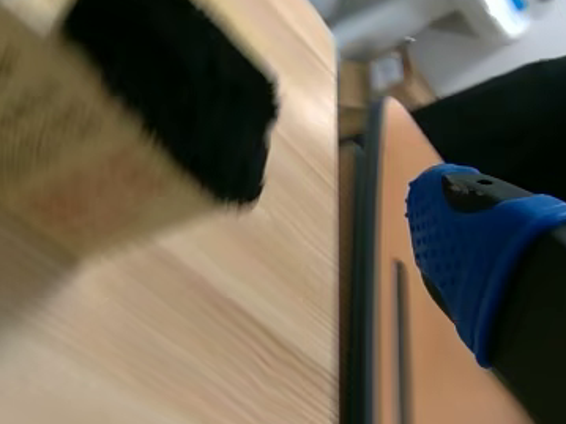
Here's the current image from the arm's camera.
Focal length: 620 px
Q: Distance, the surface at <341, 385> to the surface at <46, 385> in millimeters? Use a full sentence.
A: distance from the surface at <341, 385> to the surface at <46, 385> is roughly 257 mm
Q: How much is the distance from the cardboard box at <14, 148> to the surface at <43, 235> in millimeters? Use a full sentence.
A: As the crow flies, the cardboard box at <14, 148> to the surface at <43, 235> is 61 mm.
Q: Given the cardboard box at <14, 148> and the surface at <473, 245>, return the one farther from the camera. Use a full sentence.
A: Ranking the cardboard box at <14, 148> and the surface at <473, 245> by depth, the farther comes out as the cardboard box at <14, 148>.
Q: Can you tell how far the surface at <262, 227> is from the camera in millimeters? Use a full sentence.
A: In this image, the depth of the surface at <262, 227> is roughly 439 mm.
Q: Camera distance of the surface at <341, 385> in millimeters? Use a full sentence.
A: In camera coordinates, the surface at <341, 385> has a depth of 470 mm.
Q: please estimate depth for the surface at <336, 8>
Measure in millimeters. Answer in a sentence.
A: The distance between the camera and the surface at <336, 8> comes out to 2474 mm.
